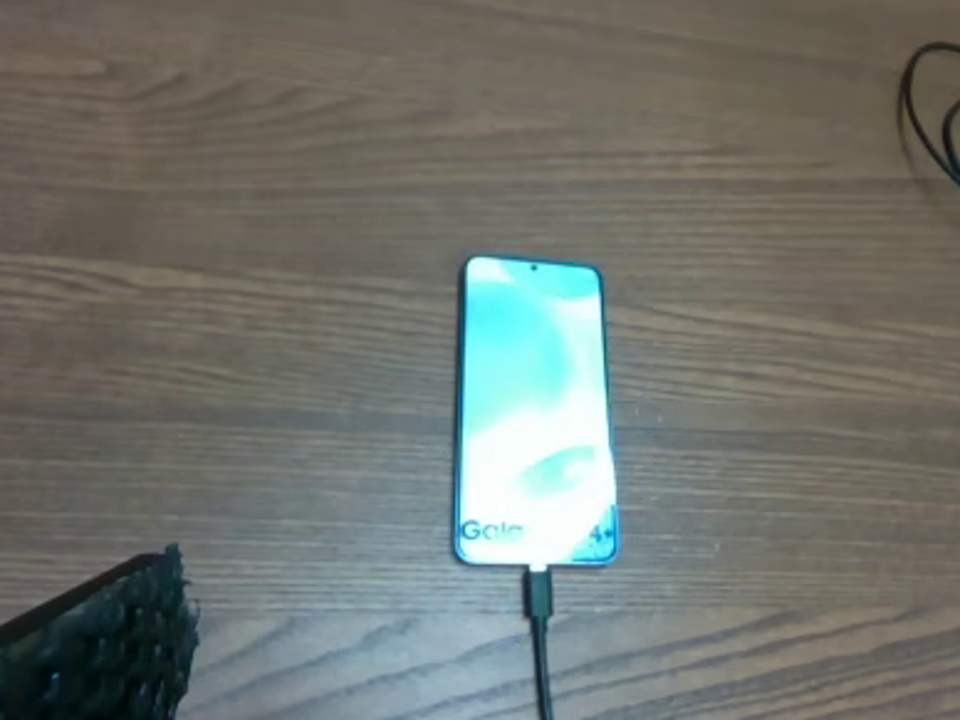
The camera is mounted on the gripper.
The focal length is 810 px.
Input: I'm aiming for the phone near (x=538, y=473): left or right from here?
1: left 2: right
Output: 1: left
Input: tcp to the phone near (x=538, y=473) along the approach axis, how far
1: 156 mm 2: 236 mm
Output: 2: 236 mm
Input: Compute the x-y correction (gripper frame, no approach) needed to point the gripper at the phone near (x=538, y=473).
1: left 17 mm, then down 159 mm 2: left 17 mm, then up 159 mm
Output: 1: left 17 mm, then down 159 mm
